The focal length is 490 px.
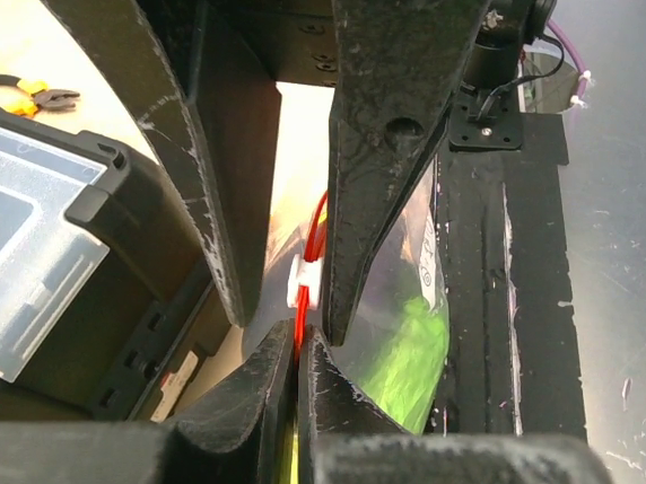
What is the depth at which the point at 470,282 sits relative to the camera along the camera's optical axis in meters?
0.41

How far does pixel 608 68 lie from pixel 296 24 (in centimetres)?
53.2

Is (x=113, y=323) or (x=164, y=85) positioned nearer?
(x=164, y=85)

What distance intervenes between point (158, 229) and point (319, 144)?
273 millimetres

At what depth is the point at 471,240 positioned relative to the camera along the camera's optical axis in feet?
1.42

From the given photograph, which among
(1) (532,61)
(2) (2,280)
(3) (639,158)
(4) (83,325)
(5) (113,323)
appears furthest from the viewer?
(1) (532,61)

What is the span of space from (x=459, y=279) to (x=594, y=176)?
0.557ft

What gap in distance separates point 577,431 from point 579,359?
2.16 inches

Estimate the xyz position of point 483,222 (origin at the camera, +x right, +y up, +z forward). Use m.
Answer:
(0.145, 0.017, 0.440)

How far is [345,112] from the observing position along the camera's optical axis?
0.09 meters

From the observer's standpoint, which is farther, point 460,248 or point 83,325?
point 460,248

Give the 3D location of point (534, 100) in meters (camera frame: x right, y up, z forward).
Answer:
(0.220, 0.146, 0.506)

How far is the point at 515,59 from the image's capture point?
0.47 meters

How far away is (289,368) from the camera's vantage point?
4.17 inches

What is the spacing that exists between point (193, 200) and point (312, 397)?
0.06 meters

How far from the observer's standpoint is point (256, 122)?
132mm

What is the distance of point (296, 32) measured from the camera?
11.4 centimetres

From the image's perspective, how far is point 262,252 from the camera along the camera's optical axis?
0.494ft

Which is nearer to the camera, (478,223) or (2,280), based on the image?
(2,280)

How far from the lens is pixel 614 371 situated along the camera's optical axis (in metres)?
0.36

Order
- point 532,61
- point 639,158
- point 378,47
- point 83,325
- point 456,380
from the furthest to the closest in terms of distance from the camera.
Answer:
point 532,61
point 639,158
point 456,380
point 83,325
point 378,47

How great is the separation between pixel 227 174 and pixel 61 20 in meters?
0.04

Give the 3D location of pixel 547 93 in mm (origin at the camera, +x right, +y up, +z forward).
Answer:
(234, 156, 509)
